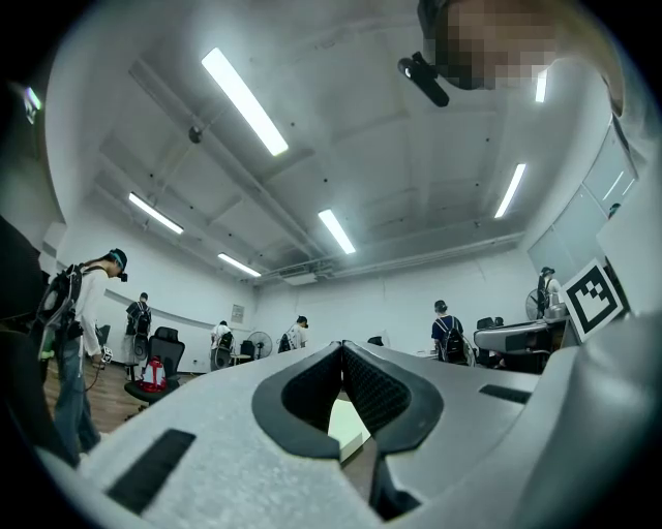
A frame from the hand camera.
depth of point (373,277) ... 4.0 metres
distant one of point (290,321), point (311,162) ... point (290,321)
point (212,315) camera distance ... 3.6 metres
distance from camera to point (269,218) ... 2.8 metres
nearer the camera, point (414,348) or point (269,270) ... point (414,348)
